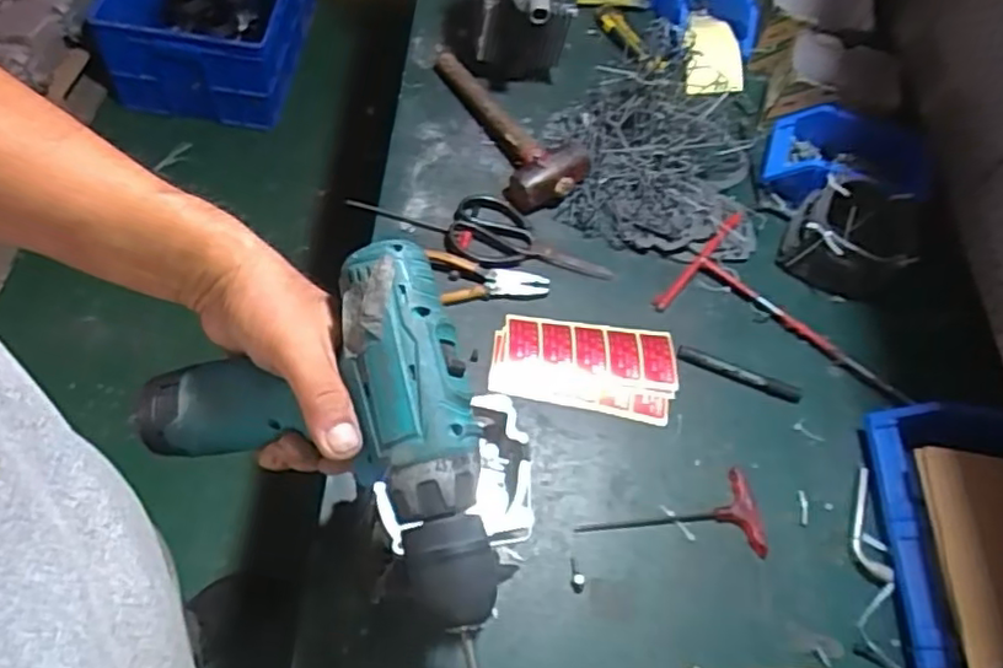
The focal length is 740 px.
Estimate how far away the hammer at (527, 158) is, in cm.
97.9
